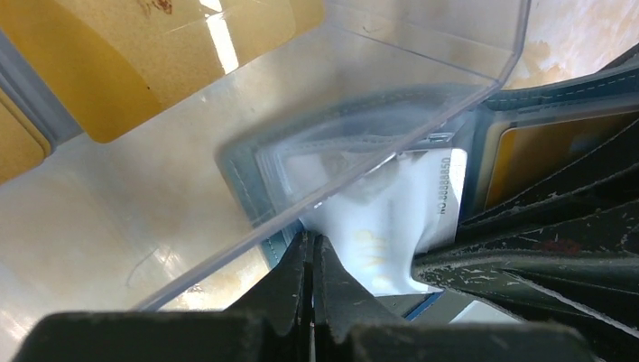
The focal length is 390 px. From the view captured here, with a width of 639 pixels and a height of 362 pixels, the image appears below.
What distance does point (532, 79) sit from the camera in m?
0.21

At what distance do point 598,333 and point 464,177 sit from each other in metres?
0.07

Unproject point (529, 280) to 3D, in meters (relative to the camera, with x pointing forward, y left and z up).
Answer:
(0.127, -0.069, -0.033)

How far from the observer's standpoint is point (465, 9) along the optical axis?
15.5cm

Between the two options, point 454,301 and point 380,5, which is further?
point 454,301

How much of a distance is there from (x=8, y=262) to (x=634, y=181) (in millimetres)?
164

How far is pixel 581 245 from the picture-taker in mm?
104

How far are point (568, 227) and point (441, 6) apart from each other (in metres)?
0.09

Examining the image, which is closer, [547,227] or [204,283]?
[547,227]

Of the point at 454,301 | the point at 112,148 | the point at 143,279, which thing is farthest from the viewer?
the point at 454,301

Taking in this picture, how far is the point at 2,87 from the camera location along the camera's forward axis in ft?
0.23

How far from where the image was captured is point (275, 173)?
0.13m

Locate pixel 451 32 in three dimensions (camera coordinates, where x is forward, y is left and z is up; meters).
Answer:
(0.154, -0.051, 0.058)

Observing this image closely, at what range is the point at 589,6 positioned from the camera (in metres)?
0.21

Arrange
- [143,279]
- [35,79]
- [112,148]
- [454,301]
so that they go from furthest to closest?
1. [454,301]
2. [143,279]
3. [112,148]
4. [35,79]

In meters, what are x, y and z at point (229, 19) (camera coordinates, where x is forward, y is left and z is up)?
(0.087, 0.020, 0.036)

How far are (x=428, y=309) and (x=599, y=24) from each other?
0.660 ft

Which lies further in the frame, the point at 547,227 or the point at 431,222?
the point at 431,222

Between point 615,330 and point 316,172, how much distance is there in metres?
0.11

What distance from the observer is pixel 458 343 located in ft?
0.10

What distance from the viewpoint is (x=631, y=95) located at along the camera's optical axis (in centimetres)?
11.7

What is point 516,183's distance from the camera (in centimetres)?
13.5
